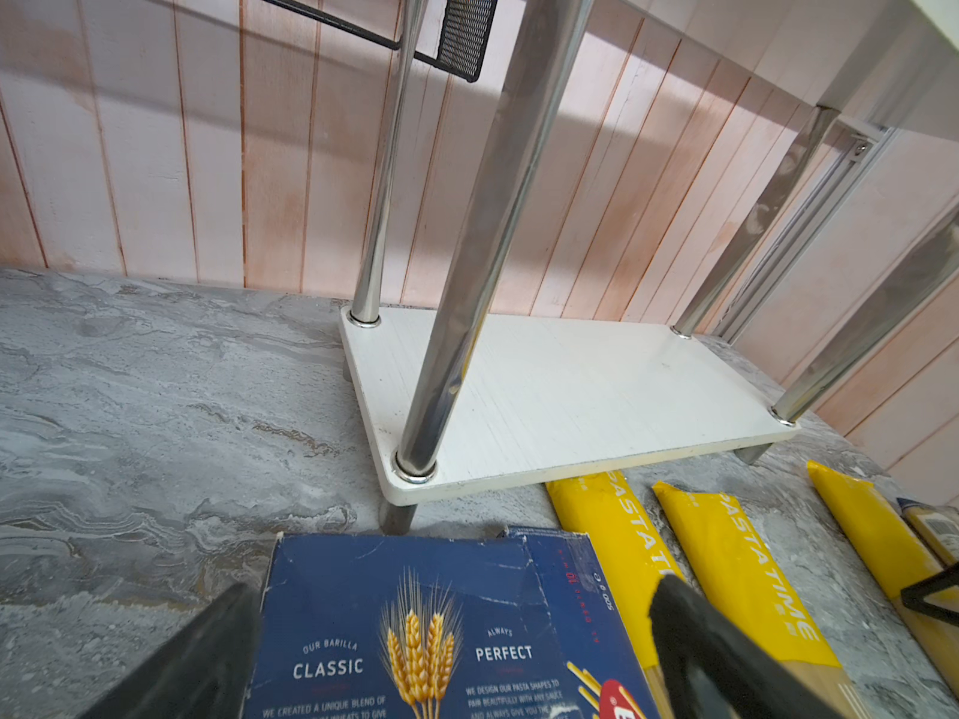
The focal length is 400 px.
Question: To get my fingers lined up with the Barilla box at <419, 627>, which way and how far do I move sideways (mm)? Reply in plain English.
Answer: 17 millimetres to the left.

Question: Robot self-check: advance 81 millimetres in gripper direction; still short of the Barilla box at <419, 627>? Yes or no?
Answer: No

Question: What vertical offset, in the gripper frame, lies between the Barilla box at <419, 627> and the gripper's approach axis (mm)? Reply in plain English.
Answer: 93 millimetres down in the tool frame.

